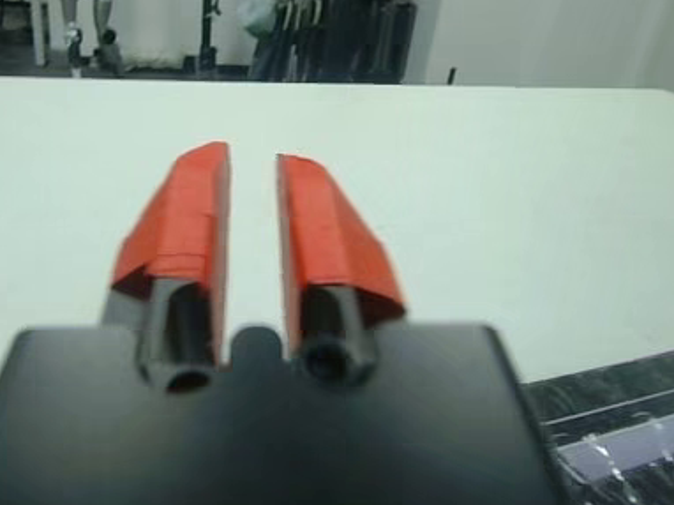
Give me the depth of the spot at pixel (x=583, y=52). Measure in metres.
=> 2.324 metres
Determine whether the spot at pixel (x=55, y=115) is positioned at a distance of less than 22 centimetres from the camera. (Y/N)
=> N
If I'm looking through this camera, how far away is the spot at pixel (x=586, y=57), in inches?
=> 92.2 inches
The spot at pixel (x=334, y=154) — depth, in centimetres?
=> 47.4 centimetres
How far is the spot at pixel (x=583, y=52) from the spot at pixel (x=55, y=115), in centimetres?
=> 237.8 centimetres
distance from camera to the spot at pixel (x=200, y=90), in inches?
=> 23.2 inches
